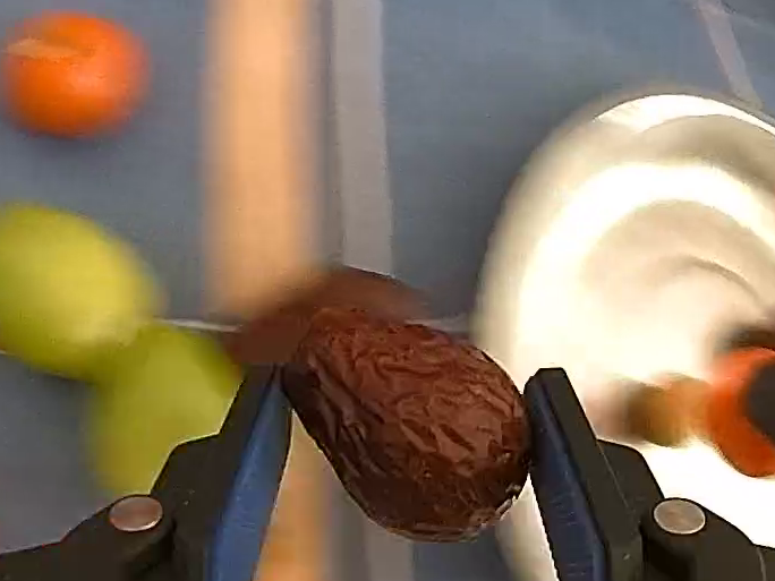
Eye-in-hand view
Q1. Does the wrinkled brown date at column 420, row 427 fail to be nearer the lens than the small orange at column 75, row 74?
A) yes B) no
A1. B

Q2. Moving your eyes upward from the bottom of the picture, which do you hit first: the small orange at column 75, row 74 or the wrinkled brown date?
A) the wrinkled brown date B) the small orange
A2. A

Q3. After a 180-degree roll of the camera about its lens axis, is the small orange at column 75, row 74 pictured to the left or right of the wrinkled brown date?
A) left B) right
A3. B

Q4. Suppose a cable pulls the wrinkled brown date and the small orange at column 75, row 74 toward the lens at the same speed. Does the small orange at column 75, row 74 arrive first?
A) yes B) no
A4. B

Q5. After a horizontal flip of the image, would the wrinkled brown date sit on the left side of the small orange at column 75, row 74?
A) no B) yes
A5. B

